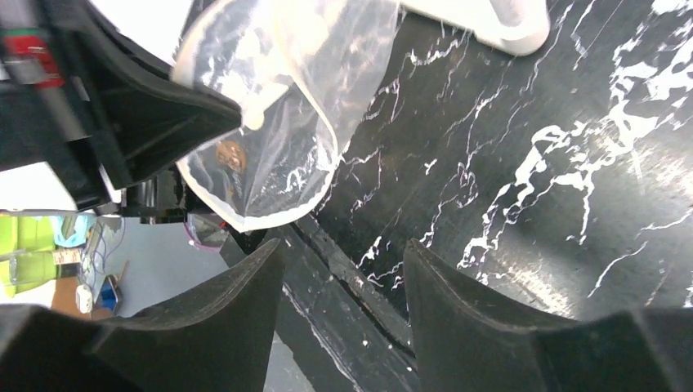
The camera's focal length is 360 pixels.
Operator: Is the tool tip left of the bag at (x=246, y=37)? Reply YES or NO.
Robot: NO
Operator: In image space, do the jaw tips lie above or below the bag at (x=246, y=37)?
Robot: below
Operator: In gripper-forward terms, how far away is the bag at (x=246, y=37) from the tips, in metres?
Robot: 0.109 m
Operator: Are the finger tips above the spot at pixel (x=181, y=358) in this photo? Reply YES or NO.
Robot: YES
